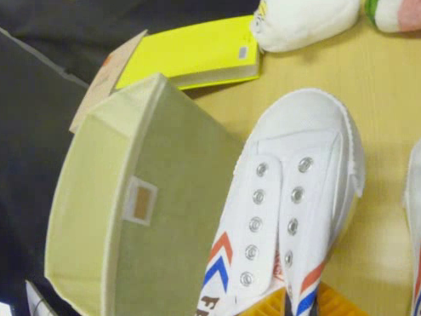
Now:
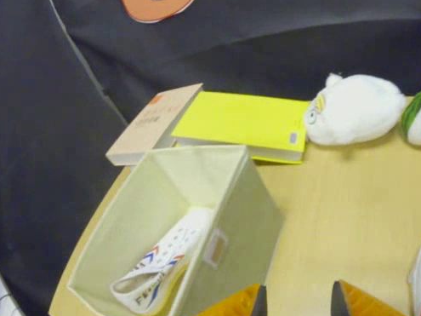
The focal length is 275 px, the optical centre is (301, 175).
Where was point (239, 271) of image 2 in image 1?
[186, 221]
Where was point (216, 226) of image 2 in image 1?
[132, 175]
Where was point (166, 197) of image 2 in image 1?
[121, 152]
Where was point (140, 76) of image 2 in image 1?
[93, 44]
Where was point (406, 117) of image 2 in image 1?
[369, 4]
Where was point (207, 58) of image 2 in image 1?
[151, 6]
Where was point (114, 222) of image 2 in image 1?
[72, 195]
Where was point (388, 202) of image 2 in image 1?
[364, 103]
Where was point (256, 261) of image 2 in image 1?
[214, 200]
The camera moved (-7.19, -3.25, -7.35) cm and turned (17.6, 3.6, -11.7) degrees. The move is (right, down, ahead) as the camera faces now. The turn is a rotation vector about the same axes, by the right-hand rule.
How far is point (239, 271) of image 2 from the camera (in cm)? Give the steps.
Same point in image 1: (186, 221)
Lens distortion: too large to triangulate
Depth ≈ 30.5 cm
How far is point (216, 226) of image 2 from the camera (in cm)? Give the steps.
Same point in image 1: (132, 175)
Lens distortion: too large to triangulate
Depth ≈ 26.8 cm
